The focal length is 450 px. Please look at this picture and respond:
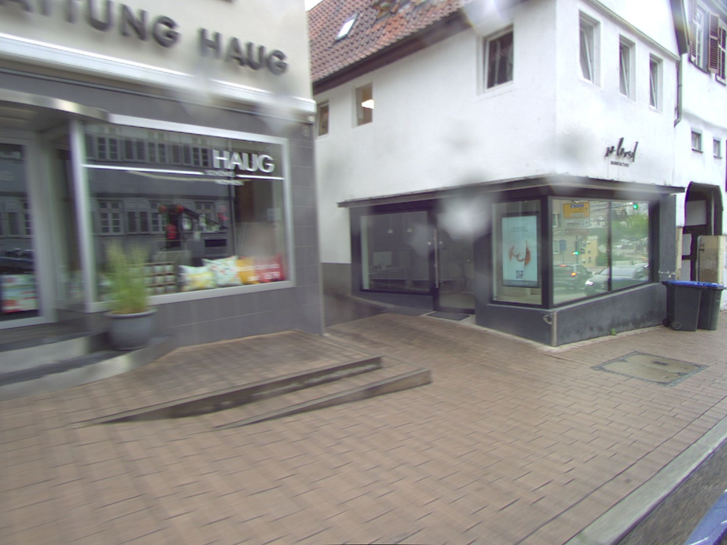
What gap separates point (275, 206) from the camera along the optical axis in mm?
7173

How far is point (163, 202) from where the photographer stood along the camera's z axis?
10142 millimetres

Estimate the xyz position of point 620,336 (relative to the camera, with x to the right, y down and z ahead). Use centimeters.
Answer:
(481, 115, 829)

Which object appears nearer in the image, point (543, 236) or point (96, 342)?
point (96, 342)

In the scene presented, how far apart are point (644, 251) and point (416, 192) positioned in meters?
5.38

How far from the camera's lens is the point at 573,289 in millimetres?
8060

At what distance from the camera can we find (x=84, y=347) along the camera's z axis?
15.7 feet

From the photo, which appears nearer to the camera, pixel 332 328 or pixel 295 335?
pixel 295 335

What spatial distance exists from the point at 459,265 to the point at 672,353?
624 centimetres

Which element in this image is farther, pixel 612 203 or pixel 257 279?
pixel 612 203

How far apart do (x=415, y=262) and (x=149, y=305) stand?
8891 millimetres

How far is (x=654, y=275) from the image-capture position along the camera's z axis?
1025 cm

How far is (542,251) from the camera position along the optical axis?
24.7 feet

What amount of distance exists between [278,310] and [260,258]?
2.67 ft

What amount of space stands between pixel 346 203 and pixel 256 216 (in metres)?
2.93

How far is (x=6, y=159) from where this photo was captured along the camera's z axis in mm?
16266

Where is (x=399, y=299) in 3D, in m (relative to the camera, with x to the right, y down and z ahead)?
(0.83, 0.61, 10.27)

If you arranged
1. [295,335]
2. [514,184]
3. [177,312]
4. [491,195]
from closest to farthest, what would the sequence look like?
1. [177,312]
2. [295,335]
3. [514,184]
4. [491,195]

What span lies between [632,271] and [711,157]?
5.52 m

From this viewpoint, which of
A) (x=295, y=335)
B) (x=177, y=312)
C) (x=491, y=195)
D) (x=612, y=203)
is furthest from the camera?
(x=612, y=203)

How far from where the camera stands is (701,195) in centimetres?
1396

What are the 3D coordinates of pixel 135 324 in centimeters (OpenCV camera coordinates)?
(-245, 54, 494)

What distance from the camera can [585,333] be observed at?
7.89m
